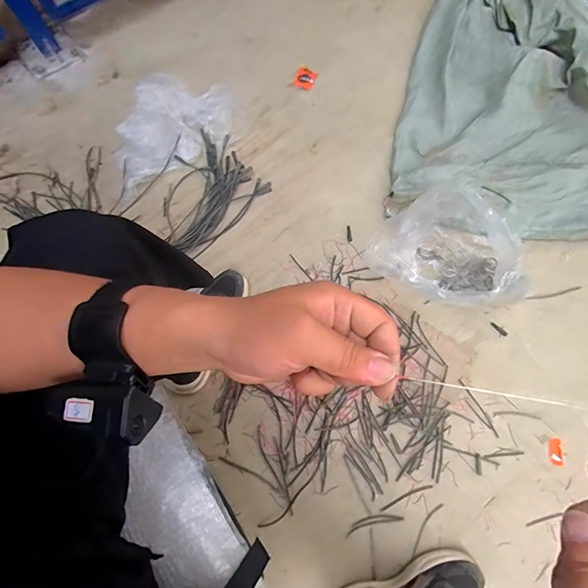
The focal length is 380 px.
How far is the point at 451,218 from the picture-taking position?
2.731 feet

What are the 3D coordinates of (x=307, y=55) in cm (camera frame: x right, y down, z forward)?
(3.7, -63.5, 100.8)

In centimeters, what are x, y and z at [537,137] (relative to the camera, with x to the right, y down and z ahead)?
(58.9, -37.8, 91.5)

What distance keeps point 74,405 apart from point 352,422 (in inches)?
23.50

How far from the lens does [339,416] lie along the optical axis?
2.450 ft

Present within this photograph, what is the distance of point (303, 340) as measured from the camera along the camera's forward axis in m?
0.21

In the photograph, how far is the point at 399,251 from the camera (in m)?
0.80

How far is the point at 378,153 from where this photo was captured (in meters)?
0.92

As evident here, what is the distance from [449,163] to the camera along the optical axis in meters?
0.88

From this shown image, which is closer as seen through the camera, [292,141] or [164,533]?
[164,533]

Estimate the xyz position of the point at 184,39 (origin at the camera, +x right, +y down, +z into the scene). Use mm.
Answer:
(-301, -698, 1037)

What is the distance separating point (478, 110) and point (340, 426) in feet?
2.68

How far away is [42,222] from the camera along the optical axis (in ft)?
1.14

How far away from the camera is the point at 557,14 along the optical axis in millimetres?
999

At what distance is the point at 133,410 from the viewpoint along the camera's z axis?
22.9cm

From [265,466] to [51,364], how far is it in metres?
0.56

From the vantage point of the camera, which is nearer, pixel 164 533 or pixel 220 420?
pixel 164 533

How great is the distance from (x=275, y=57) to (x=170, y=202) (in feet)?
1.63

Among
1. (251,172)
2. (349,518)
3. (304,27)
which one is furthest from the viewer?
(304,27)

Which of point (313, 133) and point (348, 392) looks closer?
point (348, 392)

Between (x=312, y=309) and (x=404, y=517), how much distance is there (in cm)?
64.8

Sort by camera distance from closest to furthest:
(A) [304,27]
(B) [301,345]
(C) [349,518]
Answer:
(B) [301,345] < (C) [349,518] < (A) [304,27]

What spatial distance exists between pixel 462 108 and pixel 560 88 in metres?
0.28
